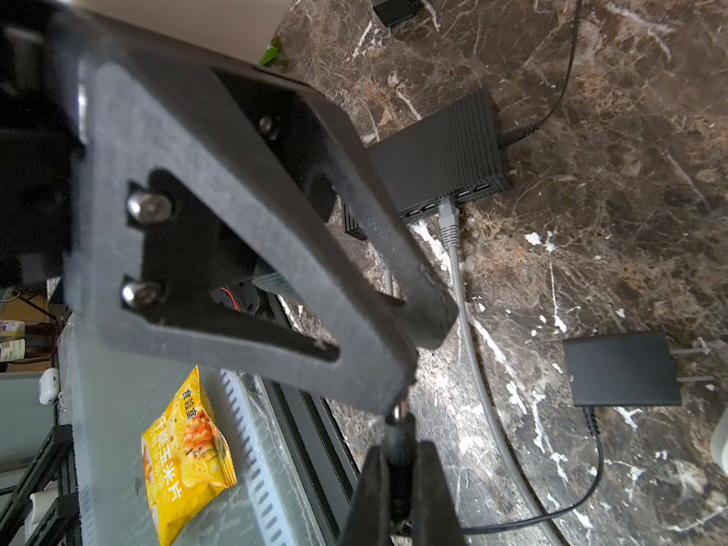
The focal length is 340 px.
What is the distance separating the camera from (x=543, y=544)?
0.632ft

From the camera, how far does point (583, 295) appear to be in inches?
7.75

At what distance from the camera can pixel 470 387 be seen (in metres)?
0.23

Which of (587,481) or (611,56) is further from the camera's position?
(611,56)

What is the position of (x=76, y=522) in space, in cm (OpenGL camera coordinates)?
(-43.6, -35.8, -58.0)

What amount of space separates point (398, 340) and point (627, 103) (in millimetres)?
234

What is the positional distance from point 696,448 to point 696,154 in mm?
151

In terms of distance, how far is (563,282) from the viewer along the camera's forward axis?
0.20m

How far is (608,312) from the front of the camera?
0.19 m

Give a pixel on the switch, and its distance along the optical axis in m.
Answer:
(442, 148), 0.246 m

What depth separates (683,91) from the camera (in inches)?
7.04

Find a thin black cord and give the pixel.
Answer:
(600, 461)

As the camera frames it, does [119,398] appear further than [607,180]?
Yes

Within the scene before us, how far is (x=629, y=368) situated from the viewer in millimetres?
160

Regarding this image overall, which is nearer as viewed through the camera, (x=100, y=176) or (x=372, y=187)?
(x=100, y=176)

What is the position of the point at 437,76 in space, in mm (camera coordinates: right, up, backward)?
(66, 162, -290)

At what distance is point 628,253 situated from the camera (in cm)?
18.5

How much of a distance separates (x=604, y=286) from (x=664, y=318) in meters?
0.03

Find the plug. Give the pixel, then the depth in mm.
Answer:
(399, 427), 85 mm

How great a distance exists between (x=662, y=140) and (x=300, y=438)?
1.164 ft
